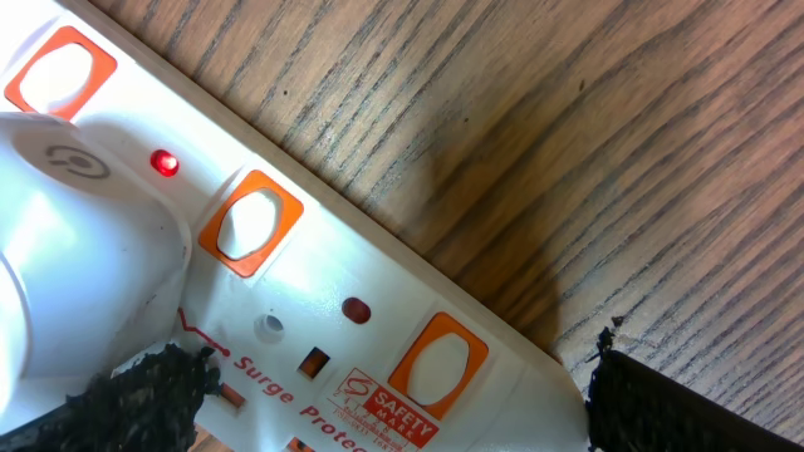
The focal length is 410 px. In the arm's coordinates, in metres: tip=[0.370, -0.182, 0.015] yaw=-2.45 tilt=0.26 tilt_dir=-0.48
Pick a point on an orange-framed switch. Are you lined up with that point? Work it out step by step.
Orange-framed switch: pixel (442, 332)
Spot straight below the gripper: (397, 373)
Gap right in the image ≈ 0.010 m
Gap up in the image ≈ 0.009 m
Image right, in the arm's axes = (cos(yaw), sin(yaw)) = (cos(-2.45), sin(-2.45)) = (-0.770, -0.638)
Image up, in the arm's axes = (-sin(yaw), cos(yaw)) = (0.638, -0.770)
Move = gap right × image right + gap up × image up = 0.010 × (-0.770, -0.638) + 0.009 × (0.638, -0.770) = (-0.002, -0.013) m
New position = tip + move = (0.370, -0.182) + (-0.002, -0.013) = (0.368, -0.195) m
Length of the move = √((-0.002)² + (-0.013)²) = 0.013 m
Lined up (within 0.02 m)? 0.013 < 0.02, so yes
